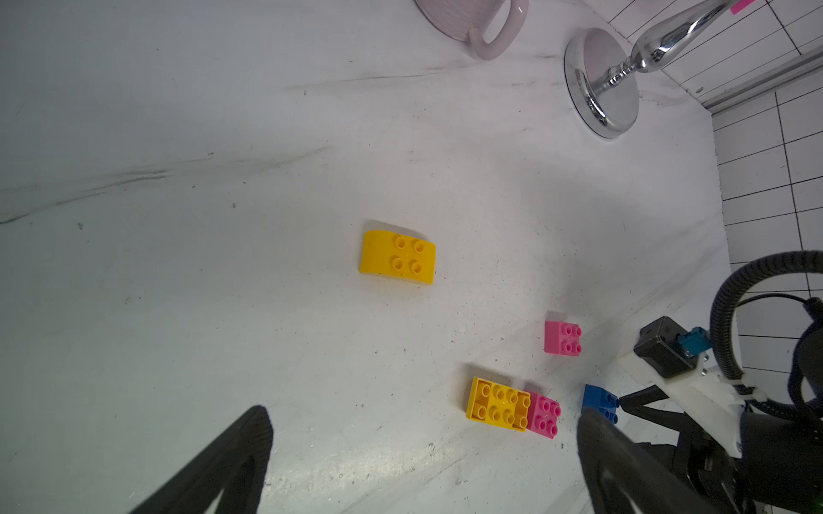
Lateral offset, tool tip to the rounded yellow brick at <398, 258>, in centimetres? 2 cm to the left.
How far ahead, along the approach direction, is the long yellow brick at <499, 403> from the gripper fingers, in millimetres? Approximately 110 mm.
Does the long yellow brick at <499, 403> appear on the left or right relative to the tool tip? Right.
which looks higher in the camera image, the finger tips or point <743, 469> The finger tips.
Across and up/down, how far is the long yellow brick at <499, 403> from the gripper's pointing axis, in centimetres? 6 cm to the right / 13 cm down.
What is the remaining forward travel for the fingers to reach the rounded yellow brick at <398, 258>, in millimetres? Approximately 137 mm.
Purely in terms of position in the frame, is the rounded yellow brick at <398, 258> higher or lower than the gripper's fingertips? Higher.
